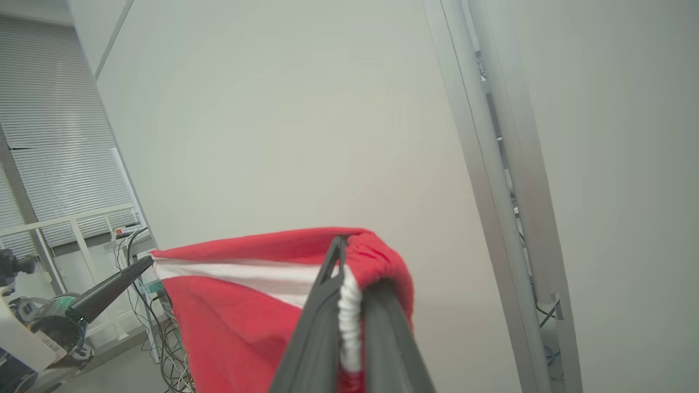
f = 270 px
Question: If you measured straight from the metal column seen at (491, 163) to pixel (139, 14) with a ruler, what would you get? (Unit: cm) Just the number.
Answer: 79.1

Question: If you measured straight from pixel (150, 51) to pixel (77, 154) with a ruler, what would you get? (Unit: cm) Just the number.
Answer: 195.2

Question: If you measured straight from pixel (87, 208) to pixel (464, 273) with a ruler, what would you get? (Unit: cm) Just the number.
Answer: 251.9

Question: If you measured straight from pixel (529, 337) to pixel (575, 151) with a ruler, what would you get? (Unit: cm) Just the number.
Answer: 22.1

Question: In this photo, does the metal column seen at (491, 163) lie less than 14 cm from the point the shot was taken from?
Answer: no

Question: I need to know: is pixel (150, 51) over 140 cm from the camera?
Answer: no

